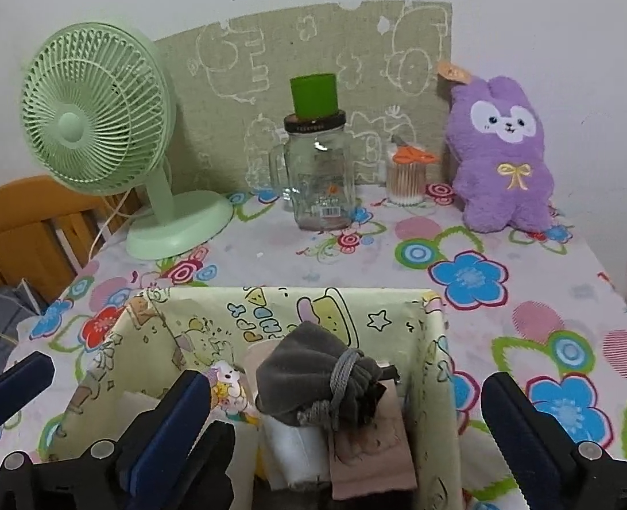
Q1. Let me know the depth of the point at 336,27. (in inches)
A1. Its depth is about 16.3 inches.

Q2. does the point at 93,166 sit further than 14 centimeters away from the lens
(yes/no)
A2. yes

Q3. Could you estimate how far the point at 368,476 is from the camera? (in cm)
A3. I'd say 13.6 centimeters.

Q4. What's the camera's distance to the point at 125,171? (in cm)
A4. It's roughly 35.4 centimeters from the lens.

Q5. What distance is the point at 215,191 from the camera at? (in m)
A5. The point at 215,191 sits about 0.587 meters away.

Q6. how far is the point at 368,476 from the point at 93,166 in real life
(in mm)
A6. I'd say 387 millimeters.

